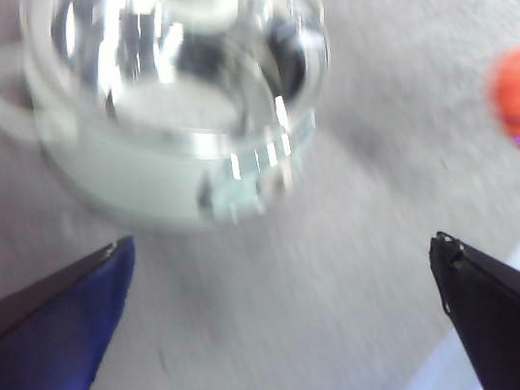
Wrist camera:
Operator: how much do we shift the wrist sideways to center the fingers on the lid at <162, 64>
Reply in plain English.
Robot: Lining my fingers up with the lid at <162, 64> takes a sideways move of 13.4 cm to the left.
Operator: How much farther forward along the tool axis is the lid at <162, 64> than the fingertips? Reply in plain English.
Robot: The forward distance from the fingertips along the approach axis to the lid at <162, 64> is 37.6 cm.
